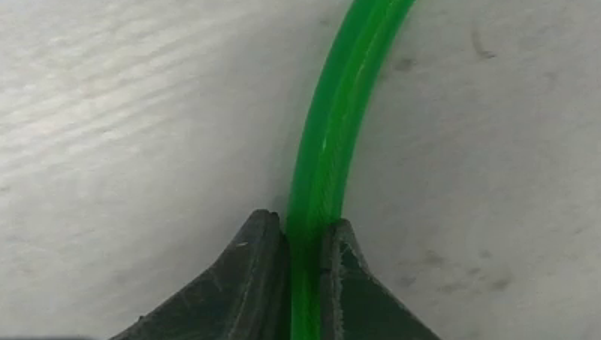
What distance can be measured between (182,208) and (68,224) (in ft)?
0.085

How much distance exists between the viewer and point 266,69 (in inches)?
5.85

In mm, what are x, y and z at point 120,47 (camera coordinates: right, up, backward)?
(-40, 27, -145)

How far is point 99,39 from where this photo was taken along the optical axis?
145mm

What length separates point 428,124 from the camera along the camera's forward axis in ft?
0.503

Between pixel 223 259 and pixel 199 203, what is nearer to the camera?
pixel 223 259

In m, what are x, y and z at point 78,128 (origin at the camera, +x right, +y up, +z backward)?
(-0.049, 0.009, -0.147)

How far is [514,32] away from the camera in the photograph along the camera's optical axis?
0.498 ft

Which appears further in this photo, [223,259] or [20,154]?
[20,154]

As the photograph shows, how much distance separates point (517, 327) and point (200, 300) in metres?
0.098

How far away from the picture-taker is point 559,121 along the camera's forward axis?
0.511 ft

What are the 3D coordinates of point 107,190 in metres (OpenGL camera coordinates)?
(-0.044, -0.005, -0.149)

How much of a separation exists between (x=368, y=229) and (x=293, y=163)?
0.024m

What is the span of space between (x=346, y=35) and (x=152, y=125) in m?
0.048

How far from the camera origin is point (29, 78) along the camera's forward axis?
145 mm

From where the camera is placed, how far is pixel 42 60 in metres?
0.145

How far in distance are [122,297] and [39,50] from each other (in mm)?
58

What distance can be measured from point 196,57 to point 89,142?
3.0cm

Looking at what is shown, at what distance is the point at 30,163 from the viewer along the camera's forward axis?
0.483ft

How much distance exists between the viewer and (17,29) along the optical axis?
14.3cm

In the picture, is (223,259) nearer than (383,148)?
Yes
